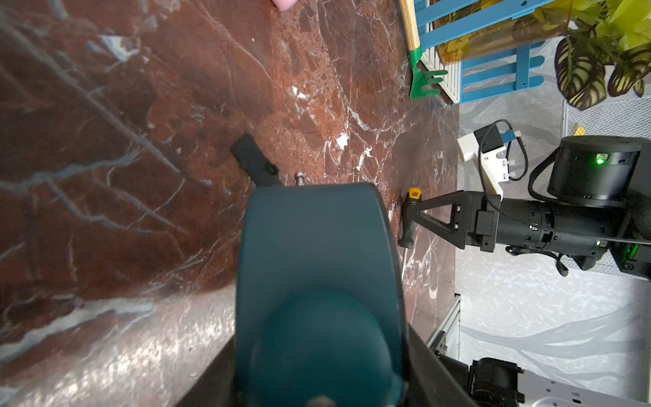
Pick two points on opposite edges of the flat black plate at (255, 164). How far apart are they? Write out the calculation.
Physical span ≈ 1.8 cm
Edge pixels: (246, 173), (266, 157)
Apparent span = √((266 − 246)² + (173 − 157)²) = 26 px
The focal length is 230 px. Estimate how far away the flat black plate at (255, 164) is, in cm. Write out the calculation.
Depth = focal length × physical span / apparent span = 230 × 1.8 / 26 = 15.9 cm
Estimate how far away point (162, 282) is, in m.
0.119
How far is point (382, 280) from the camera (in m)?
0.074
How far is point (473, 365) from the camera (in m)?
0.424
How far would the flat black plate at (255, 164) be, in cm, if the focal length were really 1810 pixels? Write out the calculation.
Depth = focal length × physical span / apparent span = 1810 × 1.8 / 26 = 125.3 cm
